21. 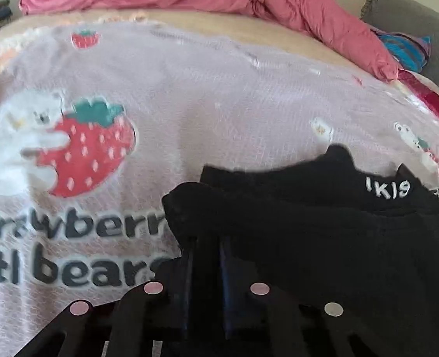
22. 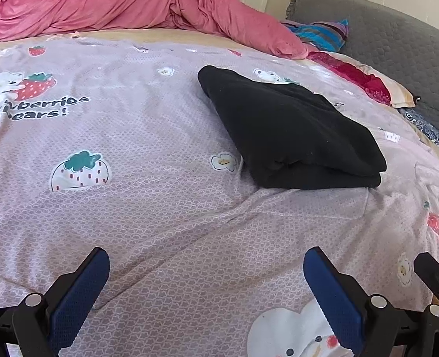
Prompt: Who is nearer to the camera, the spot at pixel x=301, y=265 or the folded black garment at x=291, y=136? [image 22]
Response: The spot at pixel x=301, y=265 is closer.

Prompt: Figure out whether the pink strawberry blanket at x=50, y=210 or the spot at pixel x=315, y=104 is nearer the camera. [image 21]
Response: The nearer one is the pink strawberry blanket at x=50, y=210.

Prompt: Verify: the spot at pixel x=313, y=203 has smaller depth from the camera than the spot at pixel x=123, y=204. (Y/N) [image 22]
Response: N

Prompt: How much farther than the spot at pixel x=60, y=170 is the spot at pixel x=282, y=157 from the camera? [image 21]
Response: By about 6.7 centimetres.

